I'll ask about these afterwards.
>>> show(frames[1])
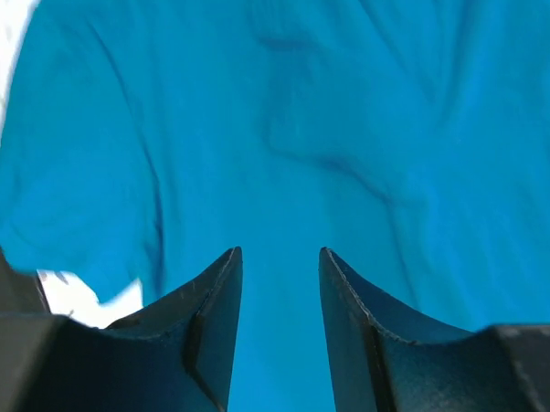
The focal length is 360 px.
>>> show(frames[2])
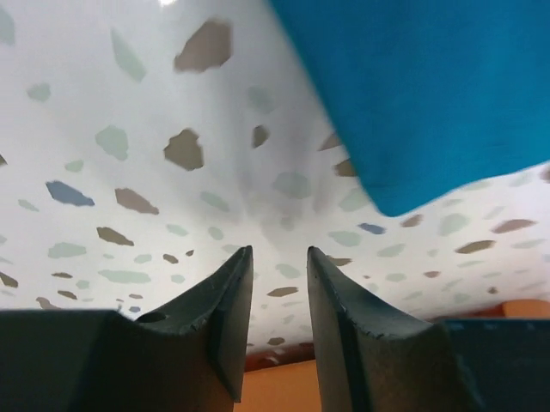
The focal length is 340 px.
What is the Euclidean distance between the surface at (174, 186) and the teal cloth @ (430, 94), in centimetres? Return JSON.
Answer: {"estimate_cm": 10.3}
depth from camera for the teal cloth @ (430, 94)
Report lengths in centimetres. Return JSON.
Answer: {"estimate_cm": 11.4}
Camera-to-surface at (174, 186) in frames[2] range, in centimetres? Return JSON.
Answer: {"estimate_cm": 14.0}
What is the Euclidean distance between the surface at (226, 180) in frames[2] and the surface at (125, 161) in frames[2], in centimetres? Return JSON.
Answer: {"estimate_cm": 3.9}
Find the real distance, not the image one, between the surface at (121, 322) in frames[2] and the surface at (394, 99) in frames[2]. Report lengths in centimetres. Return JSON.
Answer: {"estimate_cm": 10.8}
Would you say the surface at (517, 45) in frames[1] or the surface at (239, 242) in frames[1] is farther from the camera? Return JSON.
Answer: {"estimate": "surface at (239, 242) in frames[1]"}
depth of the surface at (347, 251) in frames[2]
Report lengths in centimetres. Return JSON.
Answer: {"estimate_cm": 18.9}
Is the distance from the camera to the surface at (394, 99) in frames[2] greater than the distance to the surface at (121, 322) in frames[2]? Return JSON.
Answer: {"estimate": true}
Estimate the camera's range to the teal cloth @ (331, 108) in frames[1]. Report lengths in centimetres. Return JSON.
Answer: {"estimate_cm": 22.5}
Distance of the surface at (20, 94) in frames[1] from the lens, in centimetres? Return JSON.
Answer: {"estimate_cm": 28.2}
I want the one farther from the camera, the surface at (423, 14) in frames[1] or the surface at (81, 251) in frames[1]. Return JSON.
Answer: {"estimate": "surface at (81, 251) in frames[1]"}
